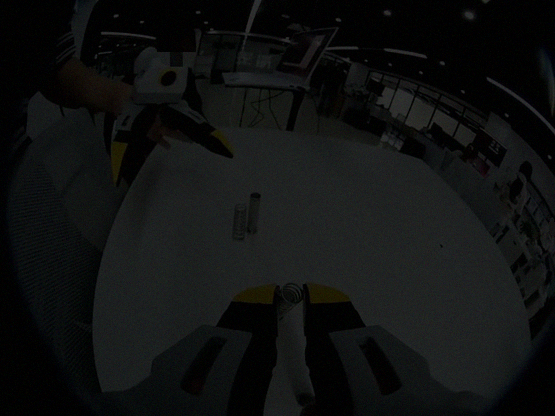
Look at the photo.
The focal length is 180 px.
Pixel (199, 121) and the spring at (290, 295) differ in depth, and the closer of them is the spring at (290, 295).
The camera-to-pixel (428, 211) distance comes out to 39.0 centimetres.
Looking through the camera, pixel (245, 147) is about 40.7 centimetres away.
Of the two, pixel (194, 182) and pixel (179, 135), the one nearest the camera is pixel (179, 135).
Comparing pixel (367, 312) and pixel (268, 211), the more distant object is pixel (268, 211).
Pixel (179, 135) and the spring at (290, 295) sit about 27.0 centimetres from each other.
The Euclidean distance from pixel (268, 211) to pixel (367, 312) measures 18.9 centimetres.
